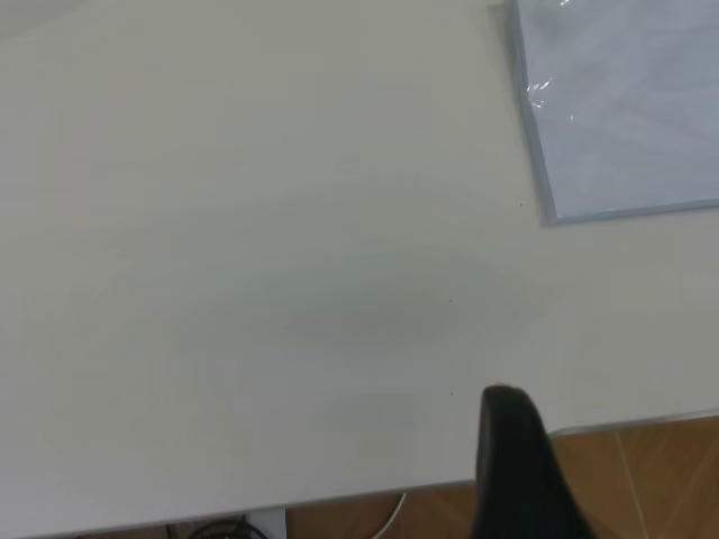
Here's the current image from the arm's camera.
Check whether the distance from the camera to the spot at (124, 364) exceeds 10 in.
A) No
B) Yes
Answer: B
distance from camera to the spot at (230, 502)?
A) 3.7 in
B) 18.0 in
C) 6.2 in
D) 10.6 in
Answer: B
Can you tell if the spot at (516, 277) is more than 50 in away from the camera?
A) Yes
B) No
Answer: B
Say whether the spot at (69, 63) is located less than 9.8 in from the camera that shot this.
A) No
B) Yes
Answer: A
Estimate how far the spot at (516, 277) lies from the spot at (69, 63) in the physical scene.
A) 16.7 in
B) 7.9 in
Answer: A
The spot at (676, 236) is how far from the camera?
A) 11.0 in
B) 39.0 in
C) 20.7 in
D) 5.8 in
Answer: C
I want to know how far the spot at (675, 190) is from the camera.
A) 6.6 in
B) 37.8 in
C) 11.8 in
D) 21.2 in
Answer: D
